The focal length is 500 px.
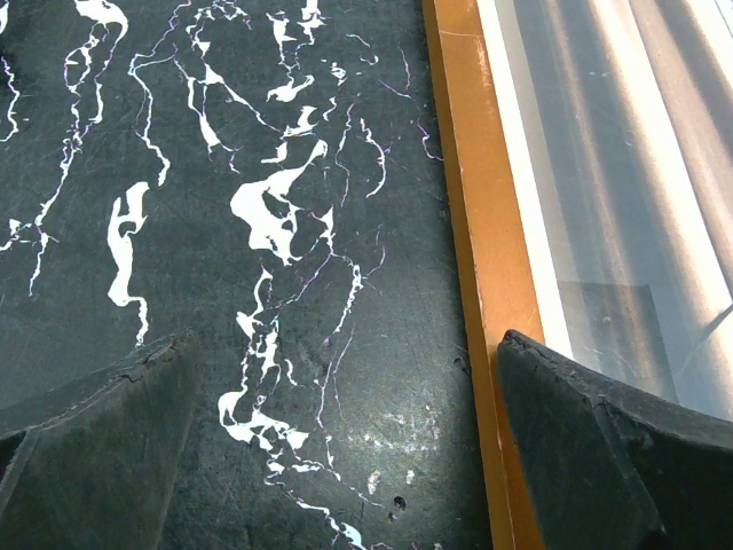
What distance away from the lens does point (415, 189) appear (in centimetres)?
20.1

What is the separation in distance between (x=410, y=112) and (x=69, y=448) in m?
0.18

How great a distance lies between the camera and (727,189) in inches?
7.79

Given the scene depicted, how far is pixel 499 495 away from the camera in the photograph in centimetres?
14.7

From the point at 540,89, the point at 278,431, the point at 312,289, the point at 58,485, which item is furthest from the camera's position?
the point at 540,89

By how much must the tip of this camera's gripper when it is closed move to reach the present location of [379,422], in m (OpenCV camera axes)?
(0.010, 0.029, 0.012)

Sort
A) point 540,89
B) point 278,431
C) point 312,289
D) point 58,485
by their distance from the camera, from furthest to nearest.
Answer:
point 540,89
point 312,289
point 278,431
point 58,485

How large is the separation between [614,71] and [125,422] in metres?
0.23

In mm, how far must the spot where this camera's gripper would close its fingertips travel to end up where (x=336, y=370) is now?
23

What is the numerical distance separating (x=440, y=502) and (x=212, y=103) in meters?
0.18

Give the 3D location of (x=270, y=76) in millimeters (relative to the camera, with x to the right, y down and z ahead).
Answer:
(-43, -89, 222)

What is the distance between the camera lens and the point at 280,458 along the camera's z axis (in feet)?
0.51

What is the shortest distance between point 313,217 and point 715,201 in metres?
0.16

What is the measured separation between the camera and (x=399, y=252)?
0.19 meters

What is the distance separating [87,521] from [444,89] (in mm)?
186

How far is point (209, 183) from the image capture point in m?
0.20

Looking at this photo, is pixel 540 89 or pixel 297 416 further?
pixel 540 89

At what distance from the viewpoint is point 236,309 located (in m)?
0.17

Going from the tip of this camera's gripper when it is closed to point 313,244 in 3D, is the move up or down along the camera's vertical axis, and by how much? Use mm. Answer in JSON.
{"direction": "up", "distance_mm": 31}

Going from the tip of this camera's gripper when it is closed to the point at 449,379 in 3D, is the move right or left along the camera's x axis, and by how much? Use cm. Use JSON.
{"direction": "right", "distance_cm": 3.4}

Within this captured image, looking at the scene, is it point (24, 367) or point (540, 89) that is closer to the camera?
point (24, 367)

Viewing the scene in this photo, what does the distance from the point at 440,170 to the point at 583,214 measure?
0.06 m

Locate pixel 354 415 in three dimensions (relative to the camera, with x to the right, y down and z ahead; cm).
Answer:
(-0.4, 4.6, 16.1)

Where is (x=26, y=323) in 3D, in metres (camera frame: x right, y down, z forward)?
(-0.117, 0.017, 0.167)

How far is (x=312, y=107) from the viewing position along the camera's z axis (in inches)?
8.48

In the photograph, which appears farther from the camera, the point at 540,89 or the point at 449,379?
the point at 540,89

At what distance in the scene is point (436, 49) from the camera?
21.3 cm
